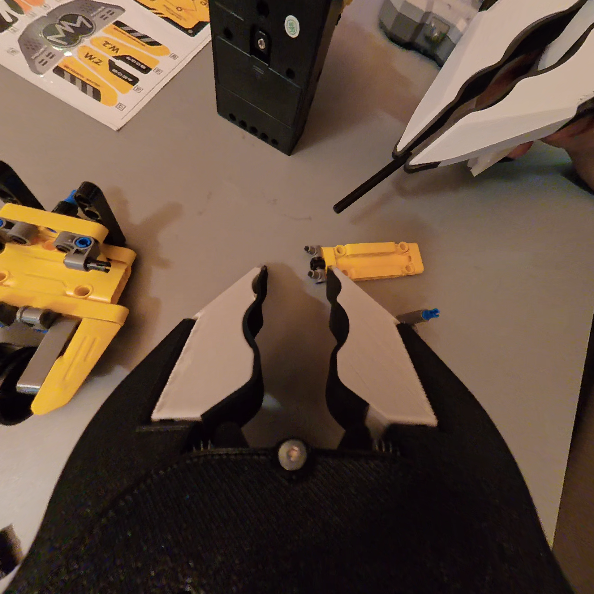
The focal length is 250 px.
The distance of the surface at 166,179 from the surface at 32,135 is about 7.2 centimetres.
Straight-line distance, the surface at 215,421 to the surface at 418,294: 16.0 centimetres.
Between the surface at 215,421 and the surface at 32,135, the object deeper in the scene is the surface at 32,135.
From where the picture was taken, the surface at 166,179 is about 15.3 centimetres away.
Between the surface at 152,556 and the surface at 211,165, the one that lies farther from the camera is the surface at 211,165.
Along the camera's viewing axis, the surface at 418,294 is 17.8 centimetres out.
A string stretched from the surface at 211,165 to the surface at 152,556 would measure 18.0 centimetres.
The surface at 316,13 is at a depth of 10.4 centimetres.
